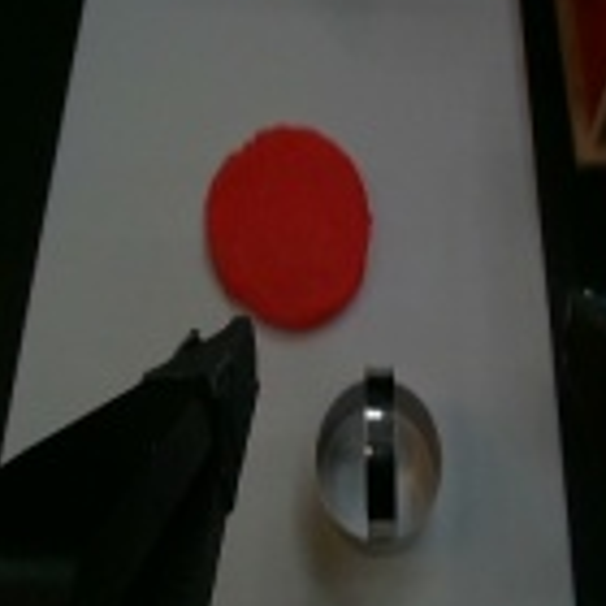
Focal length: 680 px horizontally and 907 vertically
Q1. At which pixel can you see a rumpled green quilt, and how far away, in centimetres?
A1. No rumpled green quilt visible

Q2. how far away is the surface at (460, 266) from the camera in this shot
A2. 35.4 cm

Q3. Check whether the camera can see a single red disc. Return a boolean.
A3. True

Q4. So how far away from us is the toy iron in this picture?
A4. Not in view

